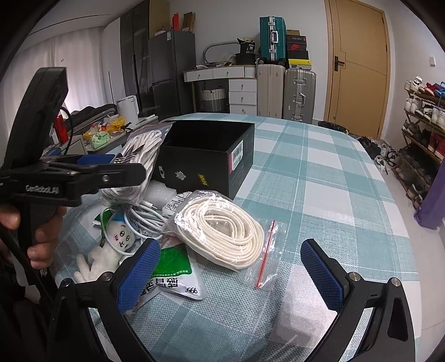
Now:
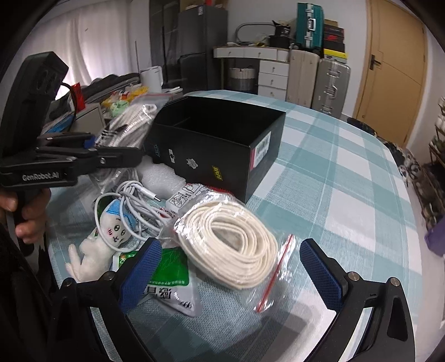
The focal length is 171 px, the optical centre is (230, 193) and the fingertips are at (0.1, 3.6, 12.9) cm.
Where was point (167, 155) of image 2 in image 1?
[157, 172]
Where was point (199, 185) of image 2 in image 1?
[188, 192]
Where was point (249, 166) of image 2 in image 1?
[229, 169]
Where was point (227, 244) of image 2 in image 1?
[220, 231]
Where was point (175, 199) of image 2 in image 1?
[170, 205]
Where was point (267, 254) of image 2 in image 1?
[255, 236]
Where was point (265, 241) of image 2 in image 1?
[251, 226]
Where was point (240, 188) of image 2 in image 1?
[223, 189]
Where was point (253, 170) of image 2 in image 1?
[232, 172]
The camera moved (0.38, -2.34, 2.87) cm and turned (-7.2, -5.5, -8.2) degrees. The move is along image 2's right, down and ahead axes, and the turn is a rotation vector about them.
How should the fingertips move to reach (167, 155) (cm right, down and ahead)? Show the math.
Match in image 1: (157, 172)
Lens distortion: small
Corrected for the turn = (157, 172) rotated by (7.2, 5.5, 8.2) degrees = (179, 142)
Parallax in y = 142 - 155 = -13 px
Pixels from centre = 142 - 193 = -51 px
Depth = (focal length × move down - pixels from centre × move ahead) / parallax = (171 × (-2.34) - (-51) × 2.87) / (-13) = (-400.14 - (-146.37)) / (-13) = -253.77 / (-13) = 19.5 cm
Right of the camera ≈ -7.8 cm
Down from the camera ≈ -4.6 cm
Offset = (right, down, depth) - fingertips = (-7.8, -4.6, 19.5) - (0.1, 3.6, 12.9) = (-7.9, -8.2, 6.6) cm
Between the fingers? no
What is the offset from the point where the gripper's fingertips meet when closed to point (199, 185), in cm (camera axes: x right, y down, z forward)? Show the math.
Match in image 1: (188, 192)
Lens distortion: small
Corrected for the turn = (188, 192) rotated by (7.2, 5.5, 8.2) degrees = (207, 166)
Parallax in y = 166 - 185 = -19 px
Pixels from centre = 166 - 193 = -27 px
Depth = (focal length × move down - pixels from centre × move ahead) / parallax = (171 × (-2.34) - (-27) × 2.87) / (-19) = (-400.14 - (-77.49)) / (-19) = -322.65 / (-19) = 17.0 cm
Right of the camera = (x - centre x) × depth / focal length = (199 - 230) × 17.0 / 171 = -3.1 cm
Down from the camera = (y - centre y) × depth / focal length = (185 - 193) × 17.0 / 171 = -0.8 cm
Offset = (right, down, depth) - fingertips = (-3.1, -0.8, 17.0) - (0.1, 3.6, 12.9) = (-3.2, -4.4, 4.1) cm
Between the fingers? no
